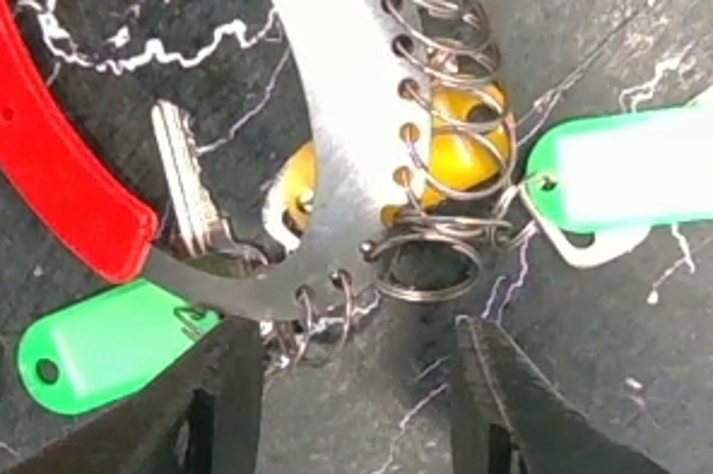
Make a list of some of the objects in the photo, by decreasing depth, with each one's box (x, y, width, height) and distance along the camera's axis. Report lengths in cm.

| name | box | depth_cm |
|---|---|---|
| silver key | [152, 101, 82, 159] | 21.8 |
| yellow key tag | [270, 87, 241, 146] | 20.1 |

